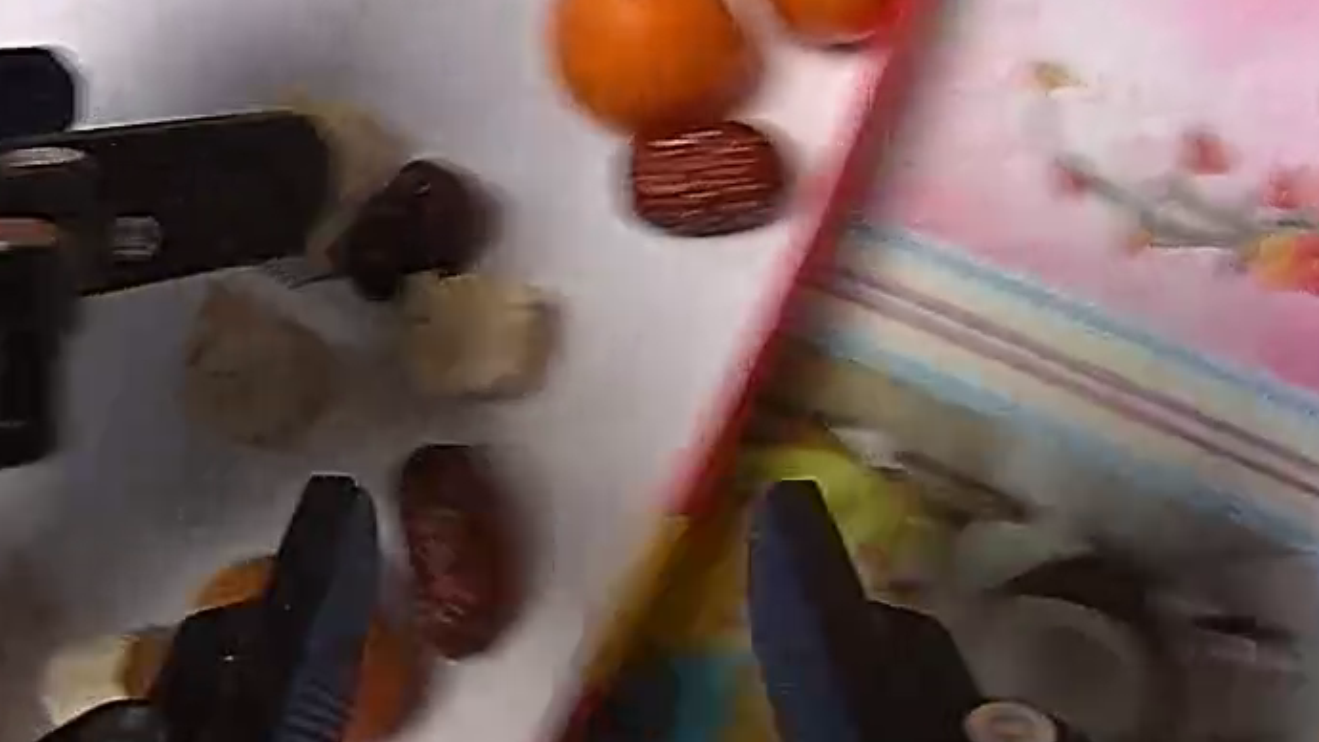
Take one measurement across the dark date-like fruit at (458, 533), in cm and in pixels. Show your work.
Actual size ≈ 3.2 cm
Edges: (443, 445), (479, 650)
Apparent size = √((479 - 443)² + (650 - 445)²) = 208 px
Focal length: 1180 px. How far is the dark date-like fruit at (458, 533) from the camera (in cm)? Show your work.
Depth = focal length × actual size / apparent size = 1180 × 3.2 / 208 = 18.2 cm
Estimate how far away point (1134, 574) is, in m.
0.15
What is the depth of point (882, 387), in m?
0.18
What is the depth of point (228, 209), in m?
0.13
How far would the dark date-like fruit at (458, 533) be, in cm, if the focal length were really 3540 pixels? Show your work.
Depth = focal length × actual size / apparent size = 3540 × 3.2 / 208 = 54.5 cm
